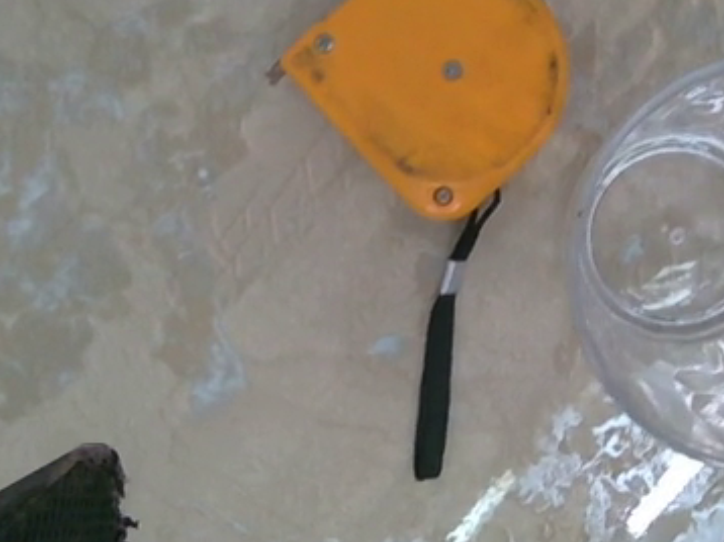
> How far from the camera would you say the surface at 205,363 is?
Close to 22.5 centimeters.
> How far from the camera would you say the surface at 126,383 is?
Close to 22.9 centimeters.
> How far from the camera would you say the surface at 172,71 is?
Close to 21.9 centimeters.
